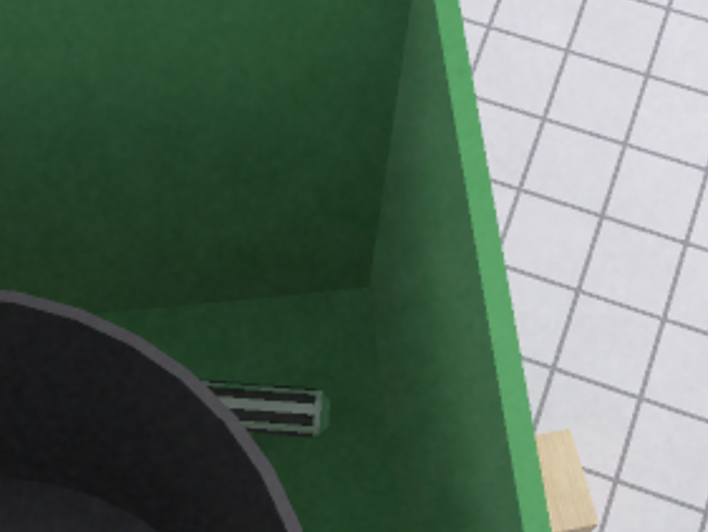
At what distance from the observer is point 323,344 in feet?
1.693

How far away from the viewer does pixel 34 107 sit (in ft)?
1.231

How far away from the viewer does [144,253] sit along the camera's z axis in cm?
47.2

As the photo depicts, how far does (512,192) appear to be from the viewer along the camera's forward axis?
0.546m

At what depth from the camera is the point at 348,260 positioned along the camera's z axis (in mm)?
500
